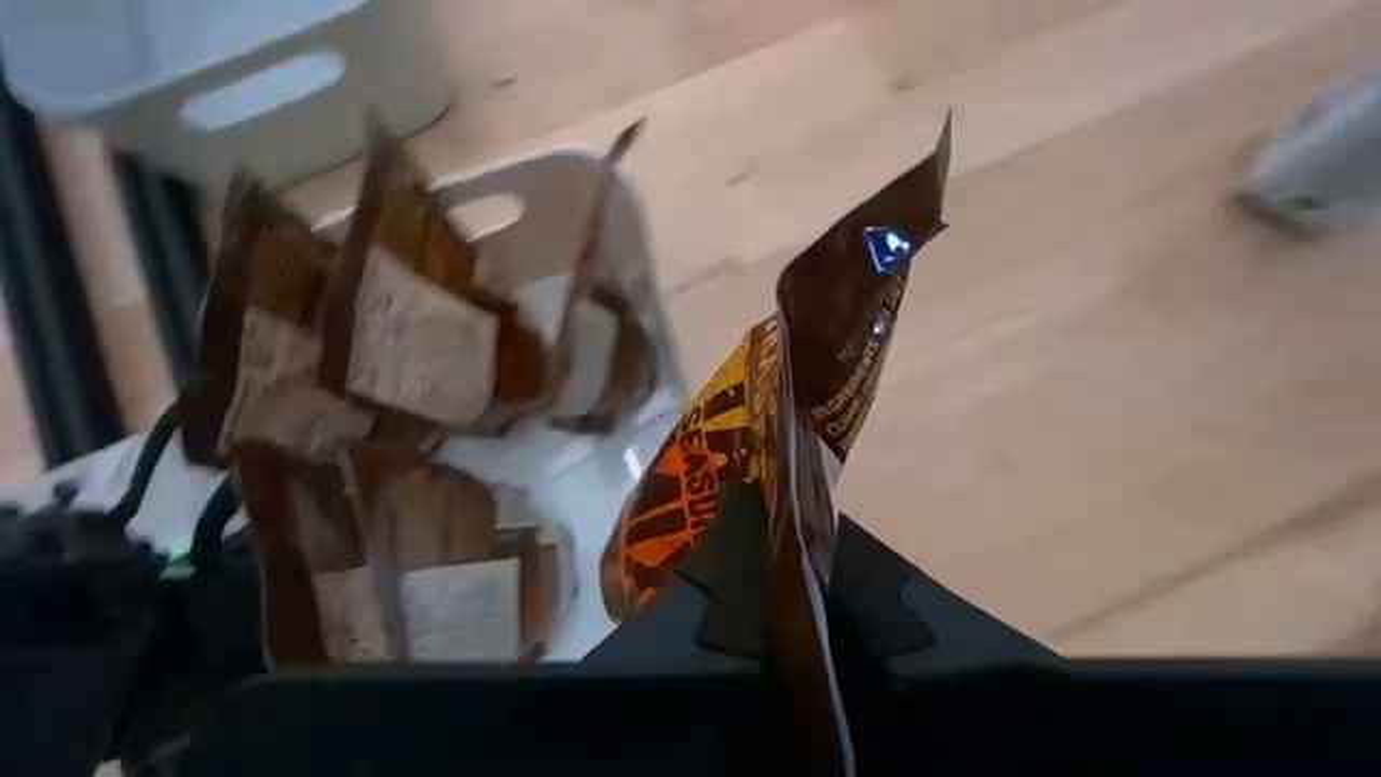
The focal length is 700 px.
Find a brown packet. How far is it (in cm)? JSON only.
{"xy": [251, 396], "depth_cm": 18.6}
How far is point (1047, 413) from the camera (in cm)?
29.6
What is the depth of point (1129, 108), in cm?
32.3
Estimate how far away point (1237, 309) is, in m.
0.306
